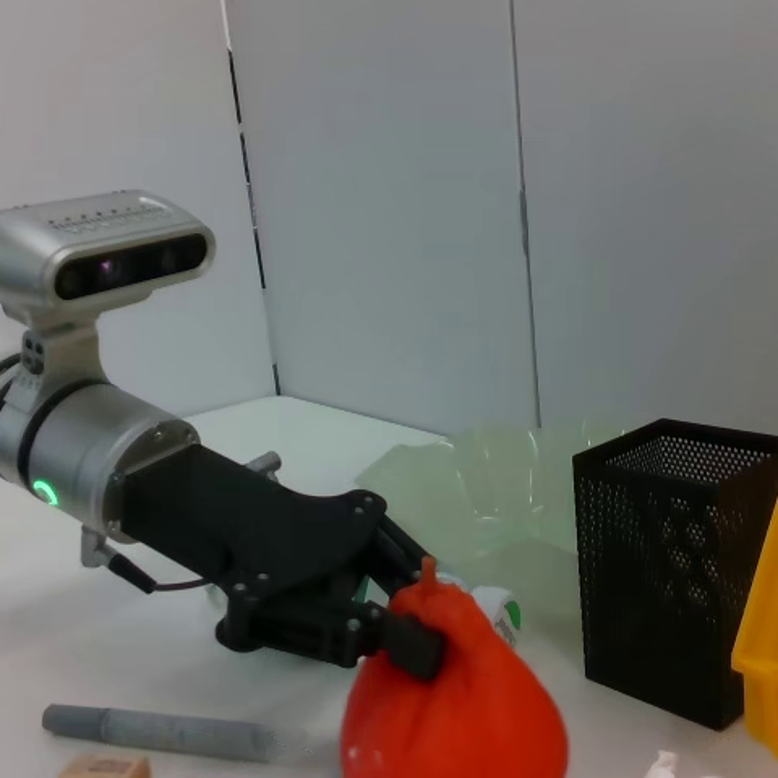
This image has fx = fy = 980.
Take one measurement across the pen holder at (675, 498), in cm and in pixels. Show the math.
Actual size ≈ 13.1 cm
Edges: (632, 696), (694, 424)
Size in the image = √((694 − 632)² + (696 − 424)²) = 279 px
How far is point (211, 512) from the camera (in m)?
0.401
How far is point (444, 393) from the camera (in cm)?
86.5
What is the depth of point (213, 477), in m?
0.420
